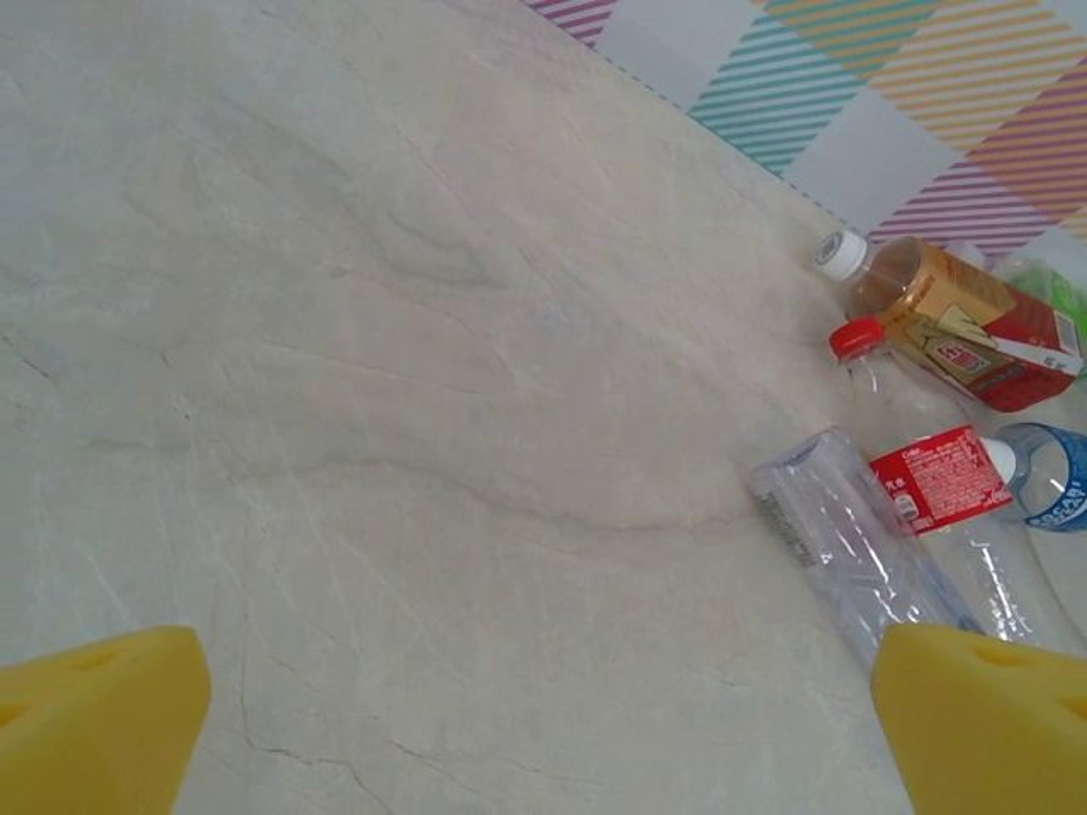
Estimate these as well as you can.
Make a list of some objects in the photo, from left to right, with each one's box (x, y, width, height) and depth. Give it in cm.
colorful checkered cloth: [525, 0, 562, 285]; 45.1 cm
clear plastic bottle: [747, 428, 235, 243]; 32.2 cm
bottle with red cap: [831, 318, 256, 336]; 41.8 cm
clear plastic bottle: [944, 241, 48, 31]; 48.0 cm
clear plastic bottle: [985, 423, 102, 110]; 38.8 cm
green plastic bottle: [994, 260, 93, 124]; 48.6 cm

